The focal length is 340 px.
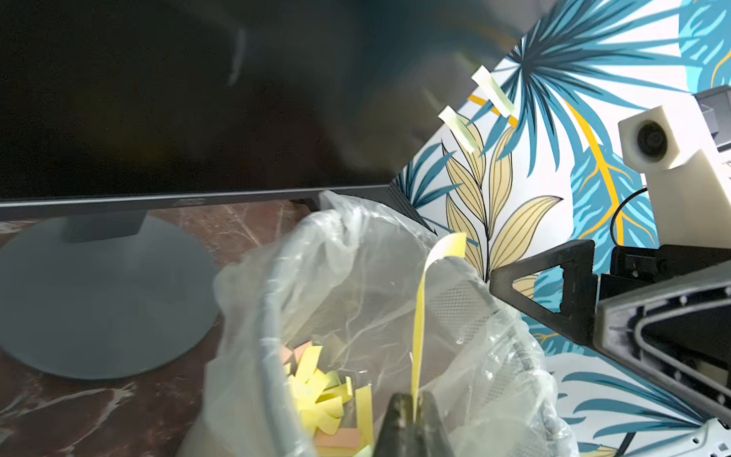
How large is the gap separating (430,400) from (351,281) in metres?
0.233

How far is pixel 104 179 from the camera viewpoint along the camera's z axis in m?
0.248

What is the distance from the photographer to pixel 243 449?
0.479ft

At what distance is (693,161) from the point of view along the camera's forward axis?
150mm

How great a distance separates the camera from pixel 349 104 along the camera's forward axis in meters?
0.323

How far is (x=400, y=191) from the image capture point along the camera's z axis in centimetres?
82.7

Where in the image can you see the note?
[421,312]

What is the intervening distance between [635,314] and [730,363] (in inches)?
1.96

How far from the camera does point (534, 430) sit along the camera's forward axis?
0.243 metres

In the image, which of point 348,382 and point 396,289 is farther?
point 348,382

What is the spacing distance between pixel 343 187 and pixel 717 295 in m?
0.393

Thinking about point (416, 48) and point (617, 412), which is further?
point (617, 412)

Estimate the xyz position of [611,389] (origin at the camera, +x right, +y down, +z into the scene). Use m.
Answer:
(0.480, 0.294, 0.603)

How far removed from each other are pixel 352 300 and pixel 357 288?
16 millimetres

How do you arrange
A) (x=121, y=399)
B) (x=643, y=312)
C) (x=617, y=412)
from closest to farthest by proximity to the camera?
(x=643, y=312)
(x=121, y=399)
(x=617, y=412)

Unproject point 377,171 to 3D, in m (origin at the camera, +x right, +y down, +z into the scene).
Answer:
(0.020, -0.077, 0.479)

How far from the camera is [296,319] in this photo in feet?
1.065

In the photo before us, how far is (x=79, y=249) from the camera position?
0.401m
